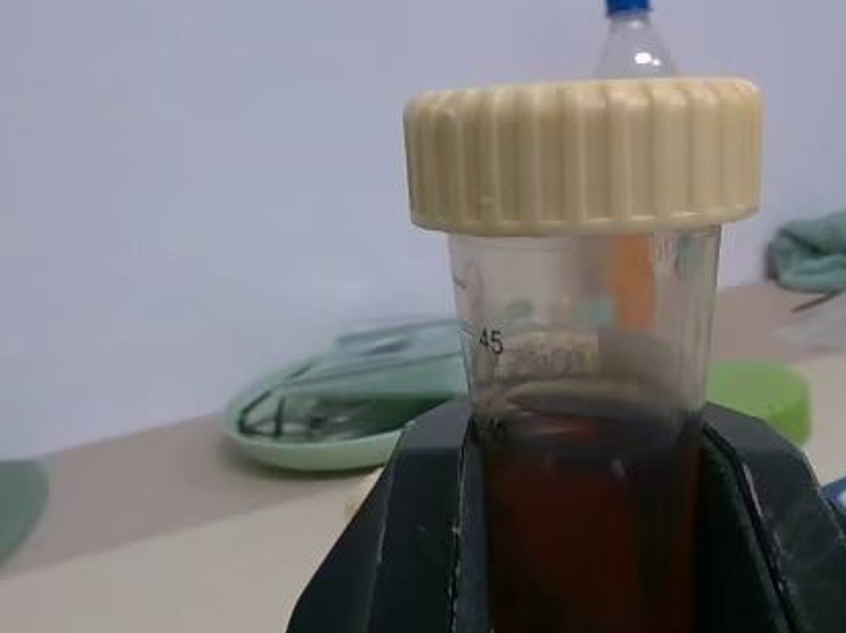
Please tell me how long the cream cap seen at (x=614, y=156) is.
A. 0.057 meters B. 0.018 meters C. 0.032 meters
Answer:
C. 0.032 meters
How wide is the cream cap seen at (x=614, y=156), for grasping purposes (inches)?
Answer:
0.5 inches.
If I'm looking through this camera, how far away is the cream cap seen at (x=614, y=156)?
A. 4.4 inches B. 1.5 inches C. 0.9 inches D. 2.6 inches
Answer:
D. 2.6 inches
